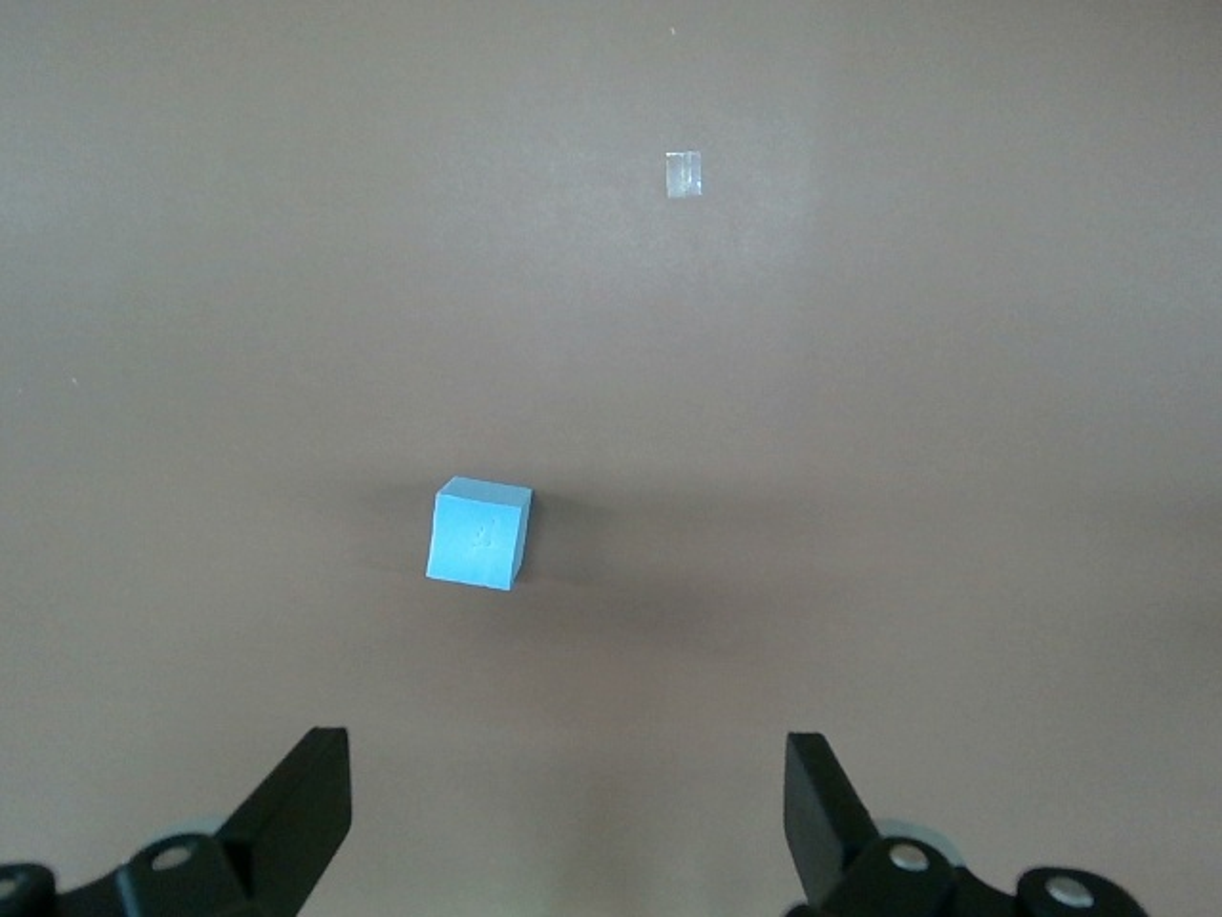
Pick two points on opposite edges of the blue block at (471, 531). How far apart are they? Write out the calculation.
Physical size ≈ 6.2 cm
Opposite edges: (434, 526), (524, 539)
Size in pixels = sqrt((524 - 434)^2 + (539 - 526)^2) = 91 px
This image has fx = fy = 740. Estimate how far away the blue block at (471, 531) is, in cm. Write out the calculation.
Depth = focal length * physical size / size in pixels = 740 * 6.2 / 91 = 50.4 cm
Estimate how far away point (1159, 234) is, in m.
0.514
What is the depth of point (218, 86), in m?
0.503
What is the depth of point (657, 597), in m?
0.571
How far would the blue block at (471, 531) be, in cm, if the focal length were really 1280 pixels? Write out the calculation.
Depth = focal length * physical size / size in pixels = 1280 * 6.2 / 91 = 87.2 cm
